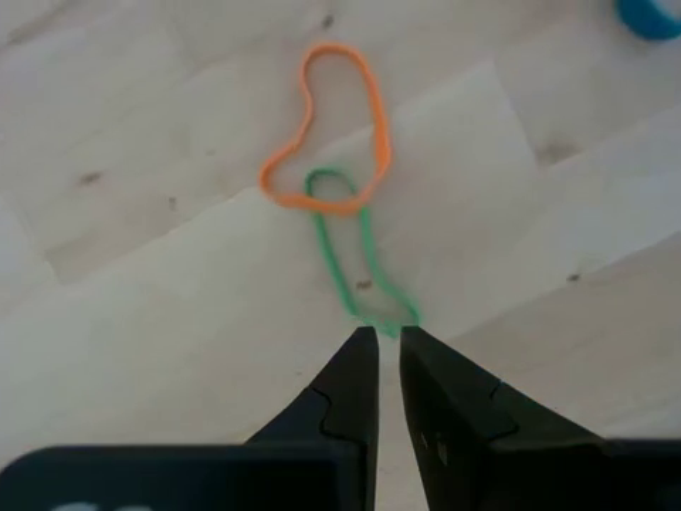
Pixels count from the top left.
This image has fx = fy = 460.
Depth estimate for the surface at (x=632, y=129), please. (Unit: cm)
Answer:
It's 17.2 centimetres away.
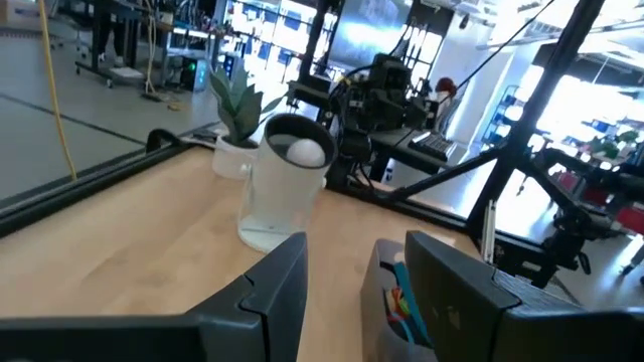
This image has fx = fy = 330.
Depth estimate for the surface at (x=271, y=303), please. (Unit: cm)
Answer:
It's 6.3 centimetres away.
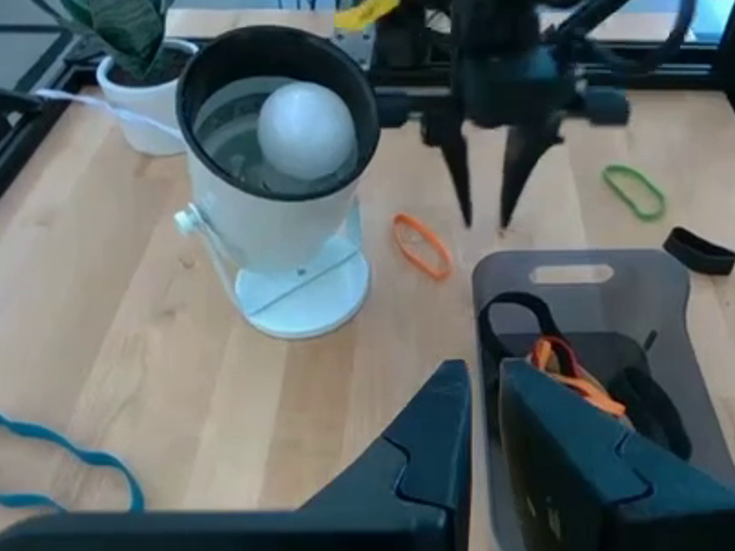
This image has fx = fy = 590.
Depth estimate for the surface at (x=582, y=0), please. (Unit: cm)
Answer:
It's 29.0 centimetres away.
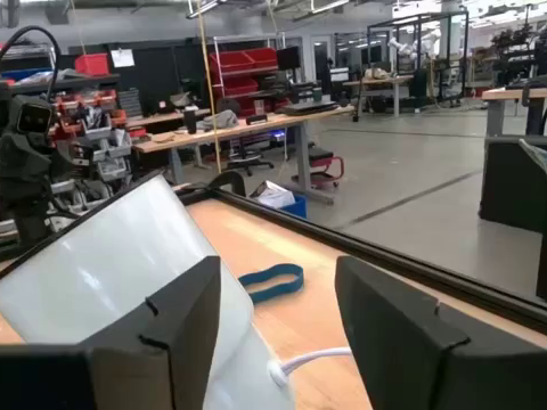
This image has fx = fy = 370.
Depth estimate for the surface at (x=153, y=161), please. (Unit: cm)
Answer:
It's 366.3 centimetres away.
